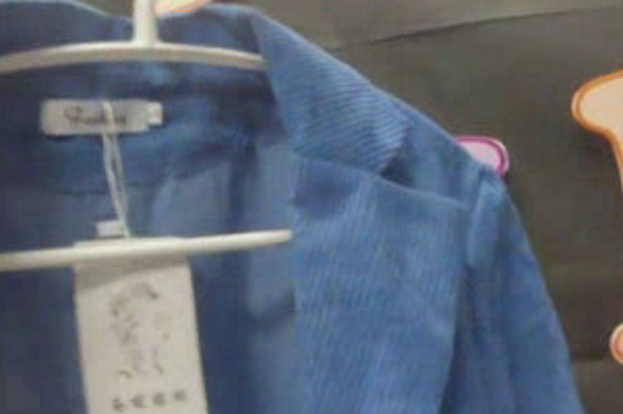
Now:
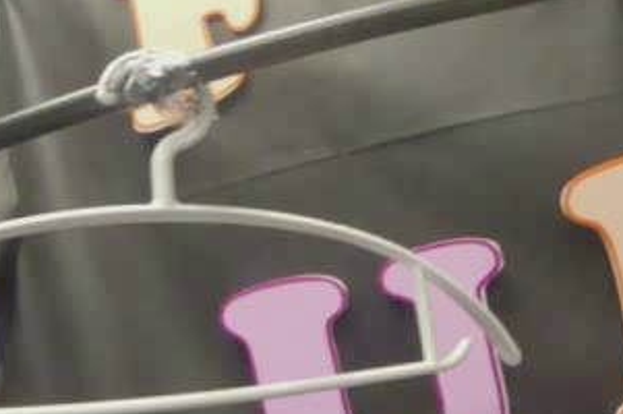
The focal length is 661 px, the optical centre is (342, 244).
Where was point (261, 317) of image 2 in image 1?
hidden
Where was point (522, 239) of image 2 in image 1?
[531, 144]
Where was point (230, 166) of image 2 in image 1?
hidden
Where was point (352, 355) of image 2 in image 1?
hidden
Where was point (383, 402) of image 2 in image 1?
hidden
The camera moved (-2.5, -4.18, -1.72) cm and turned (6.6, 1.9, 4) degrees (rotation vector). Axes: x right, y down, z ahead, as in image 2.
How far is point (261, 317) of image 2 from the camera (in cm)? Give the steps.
In image 1: hidden, so can't triangulate
Estimated depth ≈ 72.3 cm
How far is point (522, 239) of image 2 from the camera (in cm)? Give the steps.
In image 1: (531, 144)
Lens distortion: too large to triangulate
Estimated depth ≈ 62.9 cm
